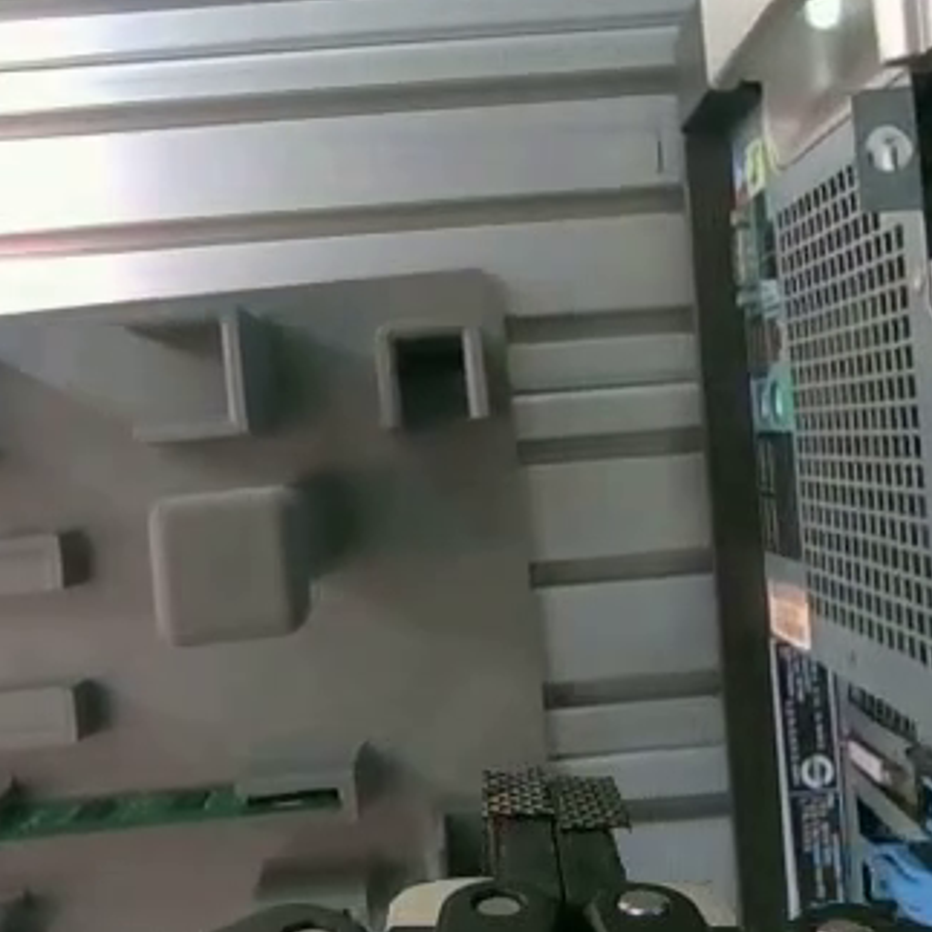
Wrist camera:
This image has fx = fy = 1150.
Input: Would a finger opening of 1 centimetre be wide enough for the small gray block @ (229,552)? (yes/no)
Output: no
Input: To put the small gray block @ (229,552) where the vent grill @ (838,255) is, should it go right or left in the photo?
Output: right
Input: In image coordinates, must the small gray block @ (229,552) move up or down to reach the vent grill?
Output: up
